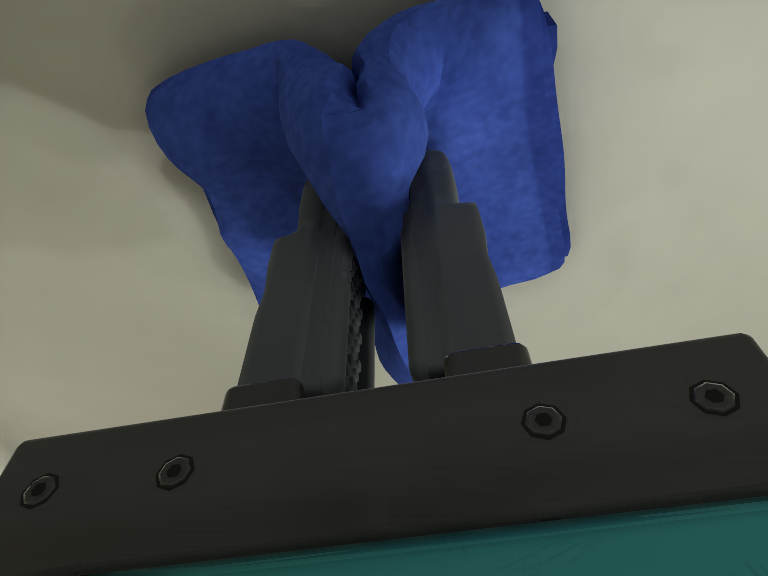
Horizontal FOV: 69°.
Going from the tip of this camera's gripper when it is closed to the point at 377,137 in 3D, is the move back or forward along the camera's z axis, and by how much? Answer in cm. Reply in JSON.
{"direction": "back", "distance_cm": 4.9}

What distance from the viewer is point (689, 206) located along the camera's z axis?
180 mm

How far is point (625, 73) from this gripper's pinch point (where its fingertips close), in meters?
0.076

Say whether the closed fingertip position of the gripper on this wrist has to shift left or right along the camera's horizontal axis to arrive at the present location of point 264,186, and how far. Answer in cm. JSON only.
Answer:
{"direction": "left", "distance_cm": 3.3}

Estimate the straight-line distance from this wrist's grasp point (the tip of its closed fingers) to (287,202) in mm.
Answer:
28

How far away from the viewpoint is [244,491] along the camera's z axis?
0.062m

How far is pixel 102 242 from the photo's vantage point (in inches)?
7.36

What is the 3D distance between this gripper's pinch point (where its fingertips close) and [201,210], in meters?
0.065

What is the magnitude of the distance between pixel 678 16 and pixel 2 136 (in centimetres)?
19.1

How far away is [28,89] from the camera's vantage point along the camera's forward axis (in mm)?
155

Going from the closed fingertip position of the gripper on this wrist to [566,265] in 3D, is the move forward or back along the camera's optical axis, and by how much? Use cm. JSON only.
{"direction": "forward", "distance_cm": 4.2}

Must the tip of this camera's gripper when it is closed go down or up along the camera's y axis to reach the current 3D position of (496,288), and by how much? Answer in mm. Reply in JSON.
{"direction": "down", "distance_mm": 22}

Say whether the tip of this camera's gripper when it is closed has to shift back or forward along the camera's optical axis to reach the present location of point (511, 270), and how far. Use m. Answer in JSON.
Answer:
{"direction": "forward", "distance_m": 0.027}

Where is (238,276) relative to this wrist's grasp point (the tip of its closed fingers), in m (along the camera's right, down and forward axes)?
(-0.052, 0.018, 0.044)

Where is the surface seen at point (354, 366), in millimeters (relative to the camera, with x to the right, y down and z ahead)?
(-6, 16, 115)

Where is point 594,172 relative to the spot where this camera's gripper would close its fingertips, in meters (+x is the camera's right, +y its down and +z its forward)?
(0.065, -0.013, 0.020)

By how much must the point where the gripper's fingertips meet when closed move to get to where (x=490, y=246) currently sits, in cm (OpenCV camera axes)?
(3.3, 0.9, 2.2)

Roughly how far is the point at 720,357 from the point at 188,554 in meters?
0.061

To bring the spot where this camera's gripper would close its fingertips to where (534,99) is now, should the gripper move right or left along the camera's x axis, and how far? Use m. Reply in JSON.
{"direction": "right", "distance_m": 0.037}

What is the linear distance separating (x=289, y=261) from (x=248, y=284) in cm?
9.0
